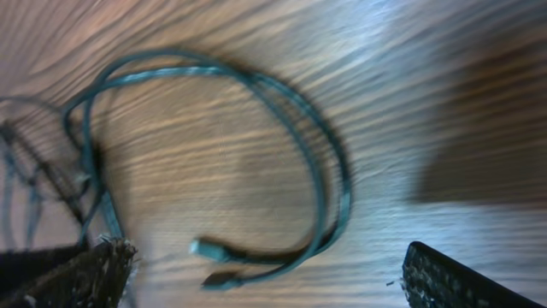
Prompt: The point at 390,164 is how far from the point at 496,162?
(1) 0.03 m (2) 0.02 m
Response: 1

Prompt: Which has the lower depth value, the point at 276,281 or the point at 135,241?
(1) the point at 135,241 (2) the point at 276,281
Response: 2

Prompt: What's the distance from my viewpoint to the point at 390,164?
(1) 0.07 m (2) 0.11 m (3) 0.17 m (4) 0.05 m
Response: 2

Prompt: How far does the camera sit from the point at 344,210?
(1) 0.03 m (2) 0.06 m (3) 0.13 m
Response: 3

Prompt: What's the distance to the point at 82,140 from the camera position?
(1) 0.13 m (2) 0.06 m (3) 0.09 m (4) 0.21 m
Response: 4

Prompt: Tell me the distance from the viewpoint to the point at 496,162.
(1) 0.59 m (2) 0.32 m (3) 0.17 m (4) 0.09 m
Response: 4

Prompt: Is the gap between the camera and the point at 497,206 smaller than 0.19 m?
(1) Yes (2) No
Response: 1

